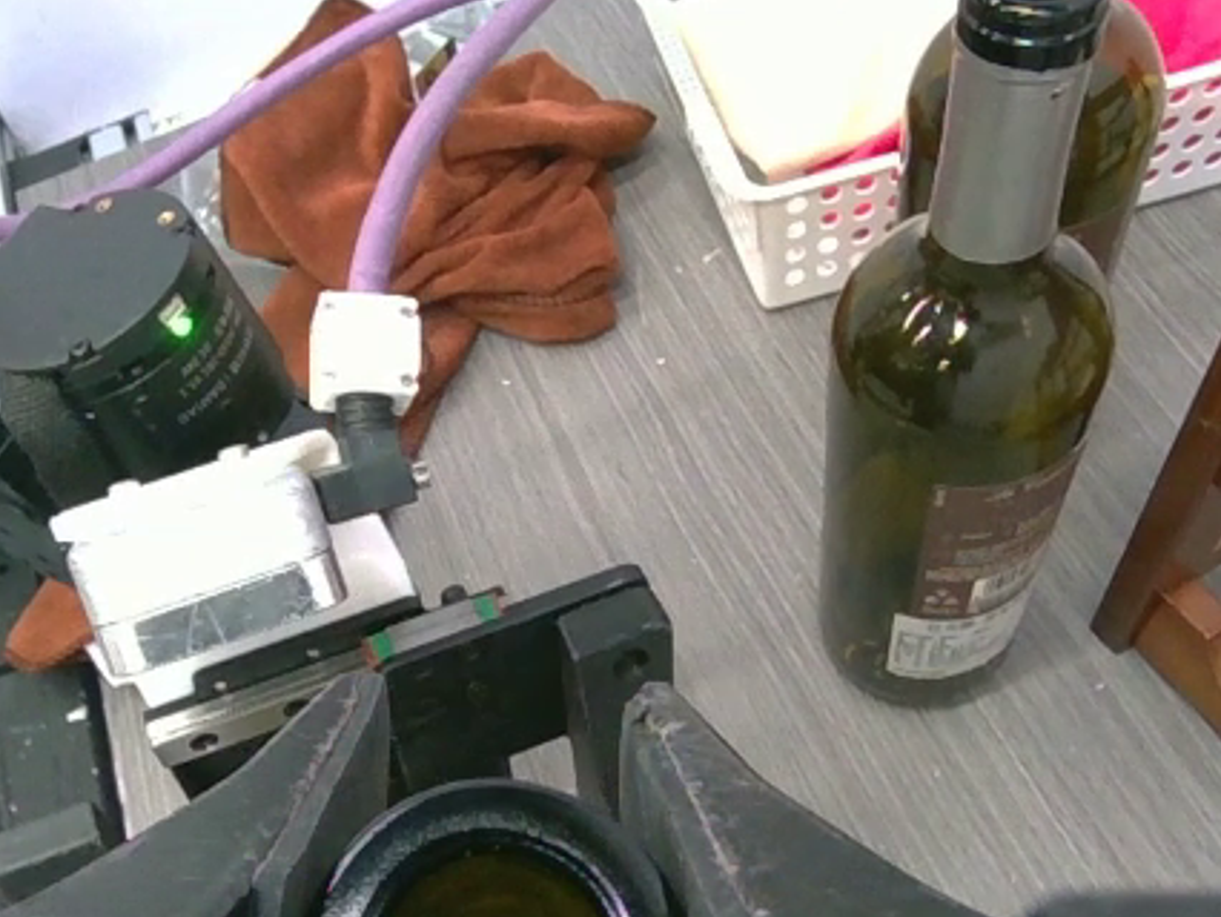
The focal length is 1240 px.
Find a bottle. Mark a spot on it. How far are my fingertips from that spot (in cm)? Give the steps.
Where the fingertips would meet: pixel (498, 702), depth ≈ 14.9 cm
Bottle: pixel (973, 322), depth ≈ 30.3 cm
Ahead = object depth − fingertip depth = 30.3 − 14.9 = 15.4 cm
Right of the fingertips ≈ 11.3 cm
Down from the fingertips ≈ -7.4 cm
Total distance = √(ahead² + right² + down²) = √(15.4² + 11.3² + (-7.4)²) = 20.5 cm
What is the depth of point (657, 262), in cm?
60.5
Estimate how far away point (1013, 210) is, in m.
0.277
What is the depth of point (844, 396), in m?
0.344
